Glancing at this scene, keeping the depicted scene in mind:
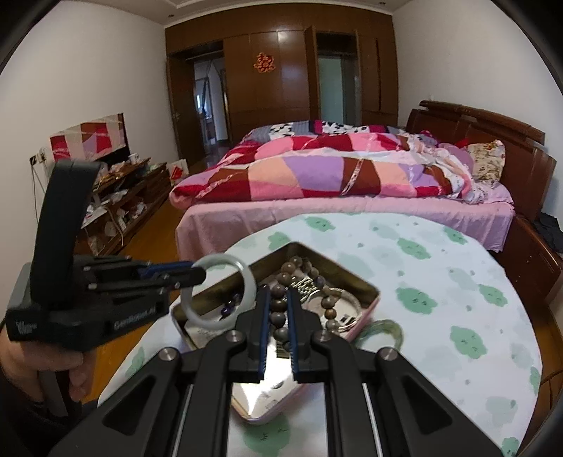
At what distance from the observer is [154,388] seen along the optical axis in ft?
0.158

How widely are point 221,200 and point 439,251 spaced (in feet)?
2.607

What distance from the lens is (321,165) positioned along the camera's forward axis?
0.861m

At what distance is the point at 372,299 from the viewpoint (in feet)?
0.785

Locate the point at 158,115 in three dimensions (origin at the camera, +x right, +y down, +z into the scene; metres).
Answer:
(-1.634, -1.760, 2.340)

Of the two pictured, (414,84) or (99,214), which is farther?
(414,84)

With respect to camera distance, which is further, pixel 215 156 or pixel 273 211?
pixel 215 156

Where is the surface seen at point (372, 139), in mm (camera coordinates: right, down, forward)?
(580, -603, 1094)

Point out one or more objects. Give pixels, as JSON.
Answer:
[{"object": "wooden bead bracelet", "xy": [282, 281]}]

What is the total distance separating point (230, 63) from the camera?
7.655ft

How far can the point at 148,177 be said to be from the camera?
71.10 inches

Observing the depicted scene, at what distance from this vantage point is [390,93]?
94.93 inches

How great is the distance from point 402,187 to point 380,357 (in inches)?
38.81

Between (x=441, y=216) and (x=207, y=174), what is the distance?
112.7 cm

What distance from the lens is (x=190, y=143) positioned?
10.860ft

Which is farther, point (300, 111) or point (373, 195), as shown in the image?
point (300, 111)

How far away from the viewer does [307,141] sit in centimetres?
106.6

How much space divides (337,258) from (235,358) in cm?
29.5
